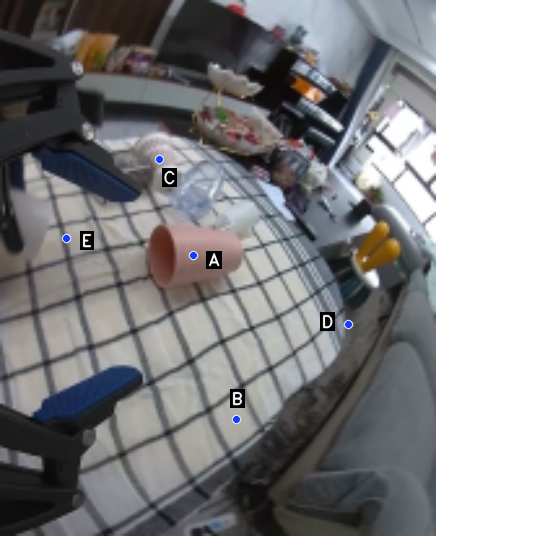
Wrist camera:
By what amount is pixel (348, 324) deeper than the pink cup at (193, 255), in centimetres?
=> 100.5 cm
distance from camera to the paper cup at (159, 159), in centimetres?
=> 36.5 cm
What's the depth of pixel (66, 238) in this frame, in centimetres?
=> 26.7 cm
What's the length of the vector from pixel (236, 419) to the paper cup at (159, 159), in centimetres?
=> 38.8 cm
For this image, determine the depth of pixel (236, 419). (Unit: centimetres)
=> 23.8 cm
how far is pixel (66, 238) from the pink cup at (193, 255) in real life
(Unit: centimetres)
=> 16.6 cm
